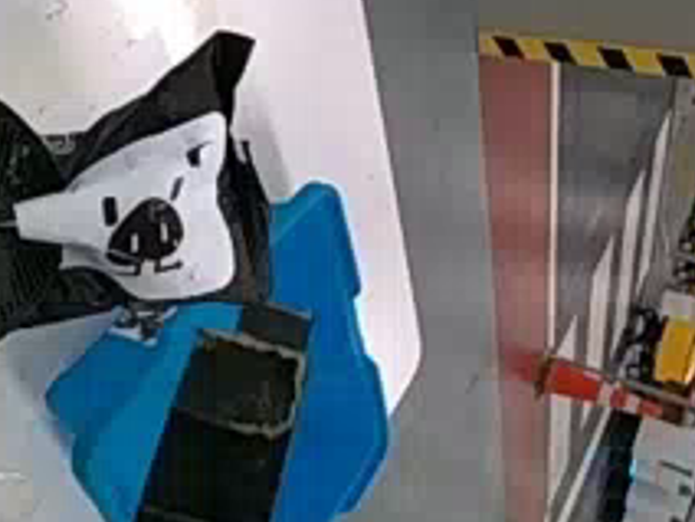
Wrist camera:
Where along the depth axis is the point at (391, 27), counting from the camera? In m, please. Tell me briefly.
It's about 2.13 meters away.

Estimate the camera's range to the point at (513, 494). In m, please. Tell me briefly.
Depth: 5.16 meters.

Need to know the nearer one: the point at (673, 494) or the point at (588, 182). Tell me briefly.
The point at (588, 182) is the nearer one.

Does the point at (591, 211) fall at a range of less than 8 meters from the camera?
yes

Estimate depth: the point at (63, 349). In m, please. Tell me briefly.
Roughly 0.40 meters from the viewpoint.

What distance is the point at (529, 251) from the camera at? In m, please. Tell me briefly.
3.99 meters from the camera.

